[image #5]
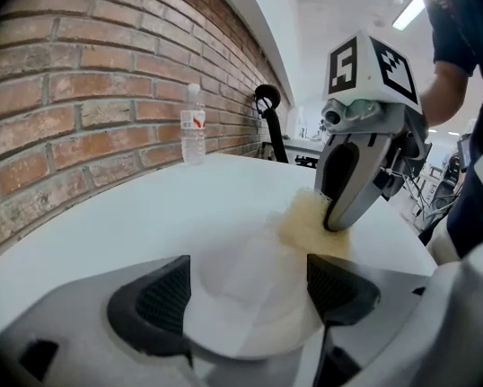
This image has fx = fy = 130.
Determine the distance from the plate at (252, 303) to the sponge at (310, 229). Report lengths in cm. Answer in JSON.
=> {"result_cm": 8.4}
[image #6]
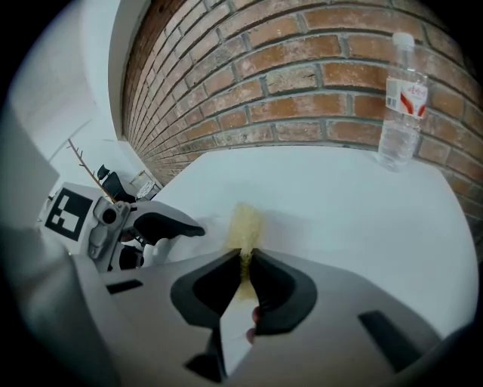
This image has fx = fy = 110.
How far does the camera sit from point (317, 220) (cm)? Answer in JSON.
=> {"result_cm": 13.0}
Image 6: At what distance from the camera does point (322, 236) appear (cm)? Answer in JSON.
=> {"result_cm": 11.4}
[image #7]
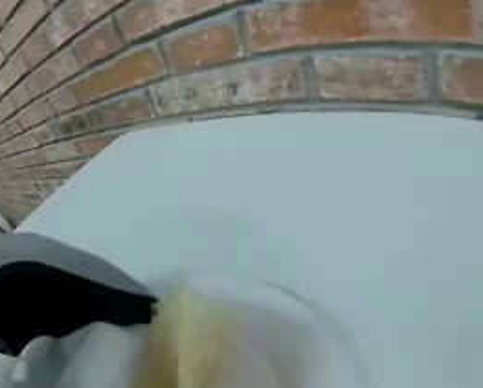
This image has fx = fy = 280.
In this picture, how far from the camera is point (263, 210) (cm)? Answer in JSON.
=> {"result_cm": 21.5}
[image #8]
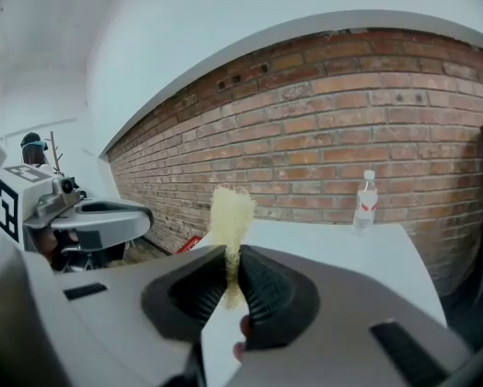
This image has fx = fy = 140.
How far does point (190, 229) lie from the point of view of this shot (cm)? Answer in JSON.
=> {"result_cm": 101.7}
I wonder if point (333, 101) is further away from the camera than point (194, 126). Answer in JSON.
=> {"result": false}
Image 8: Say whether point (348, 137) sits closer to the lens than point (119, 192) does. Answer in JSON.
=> {"result": true}
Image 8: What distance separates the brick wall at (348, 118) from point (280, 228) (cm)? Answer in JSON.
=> {"result_cm": 48.7}
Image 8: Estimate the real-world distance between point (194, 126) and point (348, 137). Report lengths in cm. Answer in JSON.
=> {"result_cm": 67.6}
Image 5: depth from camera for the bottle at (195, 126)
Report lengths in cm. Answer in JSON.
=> {"result_cm": 33.8}
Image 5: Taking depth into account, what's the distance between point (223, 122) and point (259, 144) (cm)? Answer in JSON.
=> {"result_cm": 58.3}
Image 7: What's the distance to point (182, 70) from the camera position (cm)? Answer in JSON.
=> {"result_cm": 38.1}
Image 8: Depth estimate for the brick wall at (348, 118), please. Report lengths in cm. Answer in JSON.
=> {"result_cm": 35.8}
